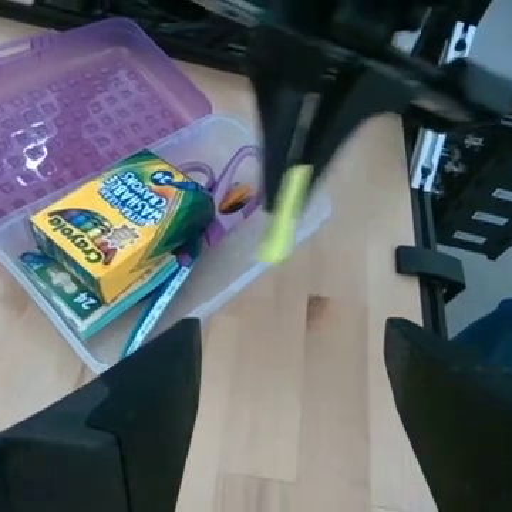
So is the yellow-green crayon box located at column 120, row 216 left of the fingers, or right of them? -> Pretty sure it's left.
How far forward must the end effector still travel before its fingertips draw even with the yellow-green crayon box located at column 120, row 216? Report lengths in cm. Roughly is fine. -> 19 centimeters.
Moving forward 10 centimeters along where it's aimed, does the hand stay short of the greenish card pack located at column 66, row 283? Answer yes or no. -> yes
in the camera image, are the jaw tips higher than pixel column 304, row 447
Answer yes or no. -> Yes.
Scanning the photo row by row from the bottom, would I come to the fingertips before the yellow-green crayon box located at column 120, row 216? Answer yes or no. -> Yes.
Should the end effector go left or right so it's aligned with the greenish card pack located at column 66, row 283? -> Easy: left.
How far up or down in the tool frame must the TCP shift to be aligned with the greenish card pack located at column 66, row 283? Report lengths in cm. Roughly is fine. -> In gripper coordinates, the vertical correction needed to align with the greenish card pack located at column 66, row 283 is 5 centimeters down.
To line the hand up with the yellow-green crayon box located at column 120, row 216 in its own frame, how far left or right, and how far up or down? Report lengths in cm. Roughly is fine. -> Shift 10 centimeters to the left and 2 centimeters down.
